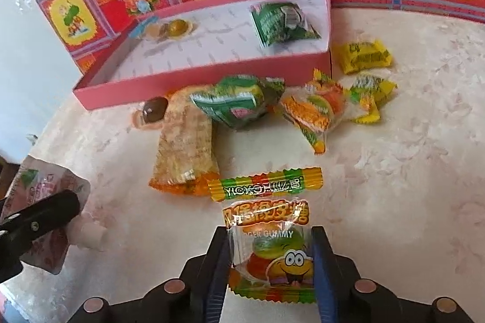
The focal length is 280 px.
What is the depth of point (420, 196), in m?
0.142
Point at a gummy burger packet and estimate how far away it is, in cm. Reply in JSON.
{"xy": [265, 211], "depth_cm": 11.3}
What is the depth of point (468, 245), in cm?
11.8
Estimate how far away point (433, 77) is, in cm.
19.5
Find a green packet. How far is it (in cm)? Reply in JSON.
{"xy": [277, 22], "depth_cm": 22.6}
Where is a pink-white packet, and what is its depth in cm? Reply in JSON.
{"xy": [39, 179], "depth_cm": 13.4}
